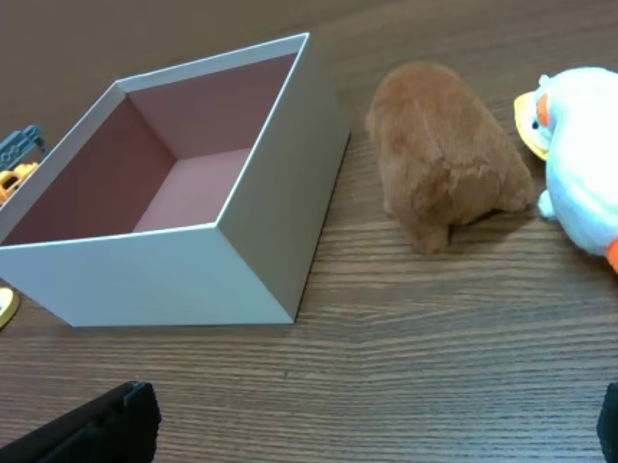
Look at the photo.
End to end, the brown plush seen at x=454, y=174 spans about 10.2 centimetres.
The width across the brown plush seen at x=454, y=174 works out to 7.0 centimetres.
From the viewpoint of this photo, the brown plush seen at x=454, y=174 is 24.4 centimetres away.
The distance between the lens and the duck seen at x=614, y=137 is 21.6 centimetres.
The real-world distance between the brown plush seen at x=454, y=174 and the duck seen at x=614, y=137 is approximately 7.6 centimetres.
